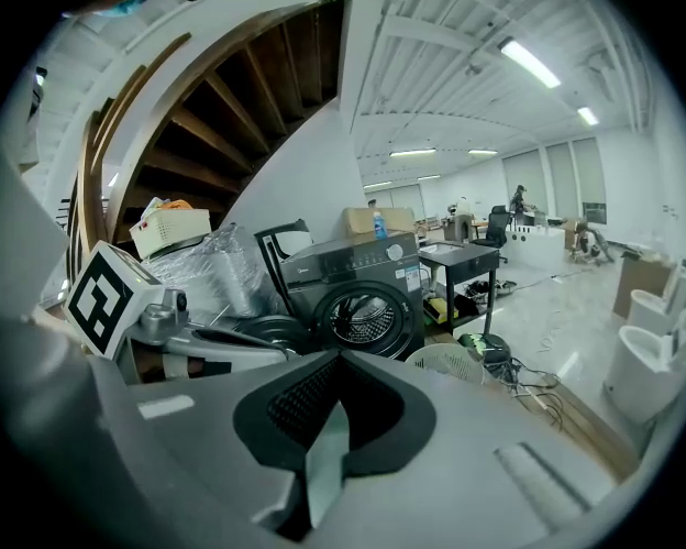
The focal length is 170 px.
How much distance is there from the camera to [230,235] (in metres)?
0.616

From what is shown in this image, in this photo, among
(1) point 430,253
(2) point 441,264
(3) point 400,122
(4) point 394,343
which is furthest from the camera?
(3) point 400,122

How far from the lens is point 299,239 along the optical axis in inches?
50.74

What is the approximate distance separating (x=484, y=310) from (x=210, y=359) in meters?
1.622

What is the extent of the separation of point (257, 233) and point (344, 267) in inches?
37.29

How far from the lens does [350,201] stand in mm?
1724

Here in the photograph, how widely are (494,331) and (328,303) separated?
1626 millimetres

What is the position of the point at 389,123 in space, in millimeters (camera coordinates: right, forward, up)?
(743, 2037, 2411)

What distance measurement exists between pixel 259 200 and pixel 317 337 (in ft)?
4.989

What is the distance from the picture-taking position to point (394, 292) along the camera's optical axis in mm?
678

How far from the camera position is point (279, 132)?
1.291 meters

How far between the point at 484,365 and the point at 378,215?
3.858 feet

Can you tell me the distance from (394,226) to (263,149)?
143.3 centimetres

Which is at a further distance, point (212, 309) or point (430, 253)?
point (430, 253)

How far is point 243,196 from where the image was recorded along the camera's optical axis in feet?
4.933

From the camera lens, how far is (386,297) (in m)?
0.687

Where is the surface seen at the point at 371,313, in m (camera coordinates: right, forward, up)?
(0.203, 1.176, -0.280)

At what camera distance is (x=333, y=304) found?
0.701 m

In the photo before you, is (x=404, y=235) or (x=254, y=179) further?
(x=254, y=179)

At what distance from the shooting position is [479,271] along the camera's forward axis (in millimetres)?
947

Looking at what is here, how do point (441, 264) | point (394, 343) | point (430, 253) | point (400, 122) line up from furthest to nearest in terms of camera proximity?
1. point (400, 122)
2. point (430, 253)
3. point (441, 264)
4. point (394, 343)

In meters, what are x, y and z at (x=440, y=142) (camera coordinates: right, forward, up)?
(2.104, 2.686, 2.855)
